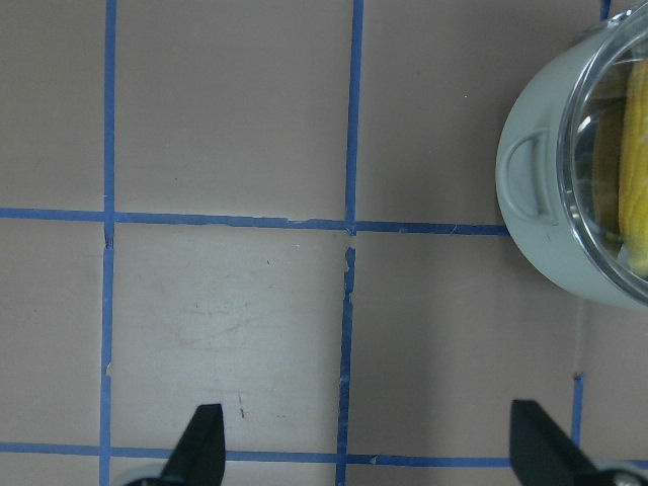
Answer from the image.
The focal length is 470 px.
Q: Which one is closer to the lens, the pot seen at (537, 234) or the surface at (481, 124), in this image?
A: That would be the pot seen at (537, 234).
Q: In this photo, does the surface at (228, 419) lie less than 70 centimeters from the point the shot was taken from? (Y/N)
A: Y
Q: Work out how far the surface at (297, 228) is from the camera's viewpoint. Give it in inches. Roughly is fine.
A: It's 18 inches away.
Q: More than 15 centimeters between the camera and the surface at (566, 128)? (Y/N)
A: Y
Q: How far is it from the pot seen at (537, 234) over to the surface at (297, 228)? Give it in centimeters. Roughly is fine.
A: I'd say 22 centimeters.
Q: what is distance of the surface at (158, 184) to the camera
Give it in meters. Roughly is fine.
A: About 0.46 meters.
